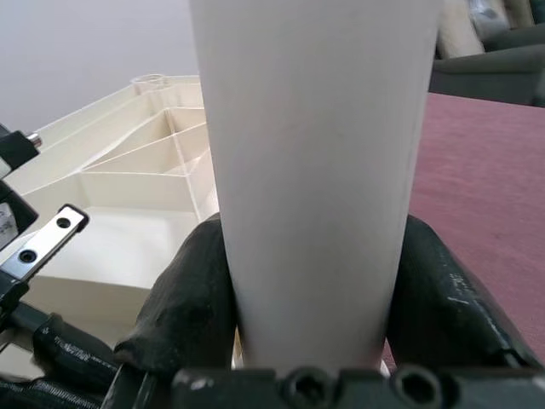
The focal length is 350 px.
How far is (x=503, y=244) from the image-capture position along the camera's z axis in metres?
0.249

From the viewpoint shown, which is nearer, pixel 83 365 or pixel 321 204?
pixel 321 204

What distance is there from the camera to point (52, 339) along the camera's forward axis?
0.451 feet

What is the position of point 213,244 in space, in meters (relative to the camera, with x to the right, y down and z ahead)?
(-0.012, 0.009, 0.070)

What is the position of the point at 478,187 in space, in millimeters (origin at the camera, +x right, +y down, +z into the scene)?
(191, -11, 319)

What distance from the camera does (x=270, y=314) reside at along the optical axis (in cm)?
6.7

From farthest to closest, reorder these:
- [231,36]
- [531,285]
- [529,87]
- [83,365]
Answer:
1. [529,87]
2. [531,285]
3. [83,365]
4. [231,36]

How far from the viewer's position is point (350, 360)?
0.237 feet

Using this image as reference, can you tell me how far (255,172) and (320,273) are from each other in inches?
0.82

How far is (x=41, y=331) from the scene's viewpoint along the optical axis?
0.138 metres

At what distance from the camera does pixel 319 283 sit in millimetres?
61

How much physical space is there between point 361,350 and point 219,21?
0.068 metres

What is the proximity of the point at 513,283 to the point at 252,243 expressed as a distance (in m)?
0.226

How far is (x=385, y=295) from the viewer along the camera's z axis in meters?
0.067

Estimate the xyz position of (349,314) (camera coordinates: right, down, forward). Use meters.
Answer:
(0.014, 0.022, 0.065)

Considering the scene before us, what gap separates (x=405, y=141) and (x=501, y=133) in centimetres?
46.1

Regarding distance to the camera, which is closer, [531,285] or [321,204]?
[321,204]

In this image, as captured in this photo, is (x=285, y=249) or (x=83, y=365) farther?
(x=83, y=365)

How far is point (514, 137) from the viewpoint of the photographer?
41.2cm

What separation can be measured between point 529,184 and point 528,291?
152mm

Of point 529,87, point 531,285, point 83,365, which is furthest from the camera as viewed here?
point 529,87

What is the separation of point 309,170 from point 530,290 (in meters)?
0.228

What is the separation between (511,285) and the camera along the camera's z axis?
216 mm
